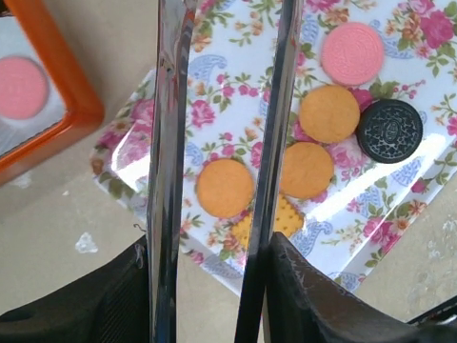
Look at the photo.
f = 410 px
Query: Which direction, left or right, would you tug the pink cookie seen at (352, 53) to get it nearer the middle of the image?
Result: left
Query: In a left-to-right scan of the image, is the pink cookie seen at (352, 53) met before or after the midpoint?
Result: after
